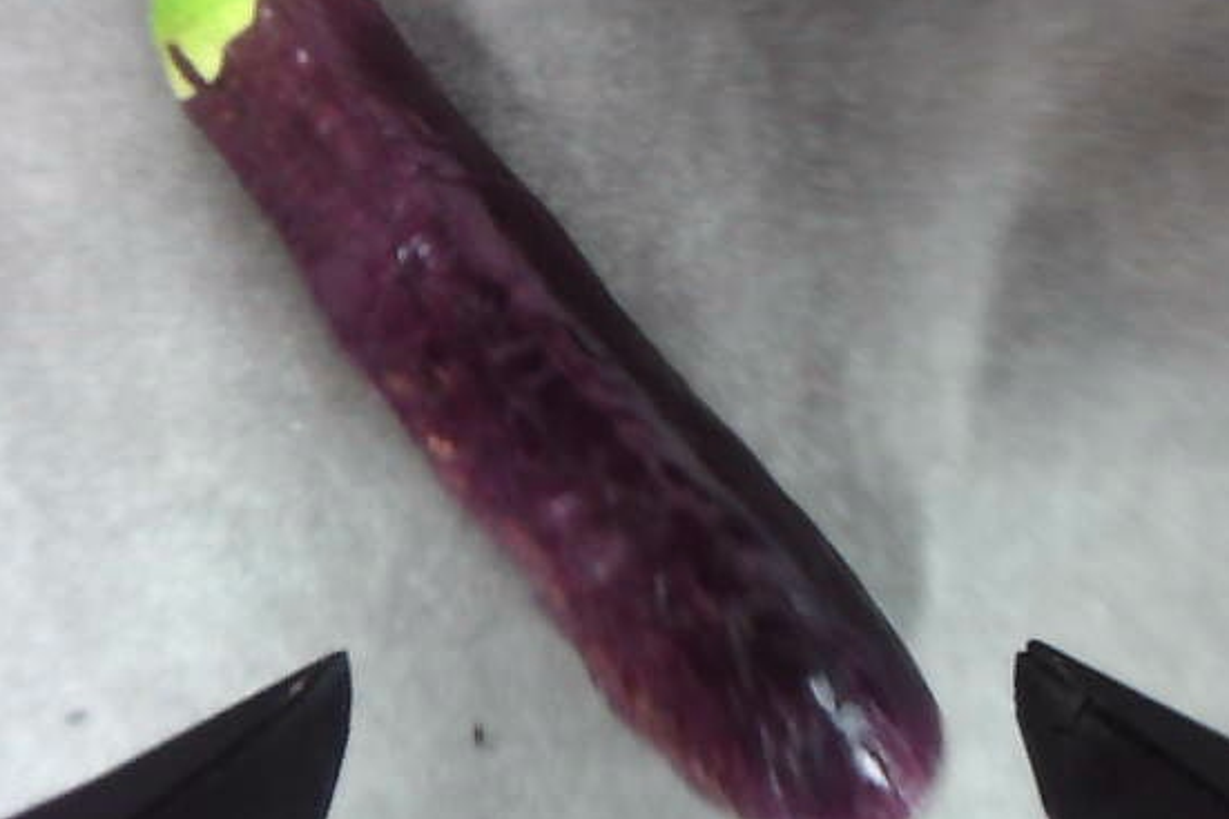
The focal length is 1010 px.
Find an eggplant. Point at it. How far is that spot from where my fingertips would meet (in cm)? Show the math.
Where the fingertips would meet: pixel (687, 679), depth ≈ 13.3 cm
Eggplant: pixel (723, 628), depth ≈ 14.4 cm
Ahead = object depth − fingertip depth = 14.4 − 13.3 = 1.1 cm
Right of the fingertips ≈ 0.5 cm
Down from the fingertips ≈ -0.5 cm
Straight-line distance = √(ahead² + right² + down²) = √(1.1² + 0.5² + (-0.5)²) = 1.3 cm
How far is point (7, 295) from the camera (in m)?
0.169
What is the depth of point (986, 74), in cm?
15.9
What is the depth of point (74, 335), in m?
0.171
